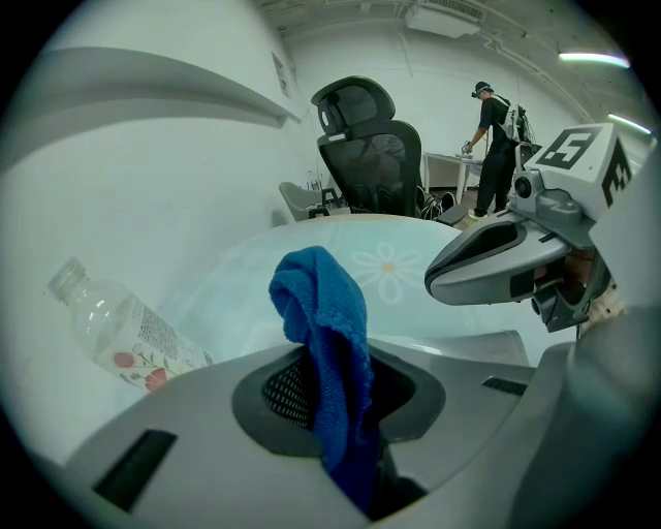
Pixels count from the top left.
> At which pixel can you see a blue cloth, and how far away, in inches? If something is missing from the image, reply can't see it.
(325, 342), 3.1 inches
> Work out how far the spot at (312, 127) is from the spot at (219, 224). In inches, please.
89.1 inches
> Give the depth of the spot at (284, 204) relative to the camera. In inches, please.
54.7 inches
